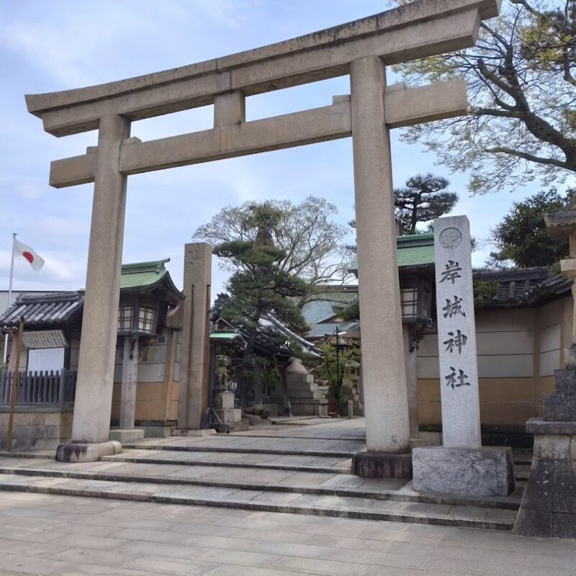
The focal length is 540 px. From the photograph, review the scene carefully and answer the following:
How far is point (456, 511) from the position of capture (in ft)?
20.1

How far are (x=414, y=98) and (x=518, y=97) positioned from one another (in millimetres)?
7613

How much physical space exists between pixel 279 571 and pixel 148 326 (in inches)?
335

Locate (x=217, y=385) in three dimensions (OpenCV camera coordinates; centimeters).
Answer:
(-216, 297, 1638)

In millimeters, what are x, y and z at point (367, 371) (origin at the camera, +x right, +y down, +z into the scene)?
(1173, 1236, 7918)

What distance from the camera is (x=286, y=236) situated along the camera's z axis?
32.4 metres

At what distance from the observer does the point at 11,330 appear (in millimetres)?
11922

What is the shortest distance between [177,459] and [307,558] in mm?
5027

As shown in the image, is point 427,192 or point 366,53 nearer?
point 366,53

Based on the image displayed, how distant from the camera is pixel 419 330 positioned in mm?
10172

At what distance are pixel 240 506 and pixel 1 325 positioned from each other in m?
7.86

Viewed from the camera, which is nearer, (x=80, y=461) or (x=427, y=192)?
(x=80, y=461)

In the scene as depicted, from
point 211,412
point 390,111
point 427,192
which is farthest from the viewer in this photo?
point 427,192

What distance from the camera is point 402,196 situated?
27.4m

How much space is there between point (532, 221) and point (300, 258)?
17.9 metres

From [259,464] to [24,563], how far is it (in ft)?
14.2

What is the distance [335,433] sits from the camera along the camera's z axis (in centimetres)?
1377

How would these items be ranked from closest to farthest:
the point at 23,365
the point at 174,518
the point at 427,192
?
the point at 174,518, the point at 23,365, the point at 427,192

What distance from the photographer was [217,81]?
32.6 feet

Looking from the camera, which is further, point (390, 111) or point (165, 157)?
point (165, 157)

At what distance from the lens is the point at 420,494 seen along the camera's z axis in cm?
664

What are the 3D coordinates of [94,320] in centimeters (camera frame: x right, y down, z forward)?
(-364, 60, 1011)

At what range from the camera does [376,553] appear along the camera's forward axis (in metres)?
4.94
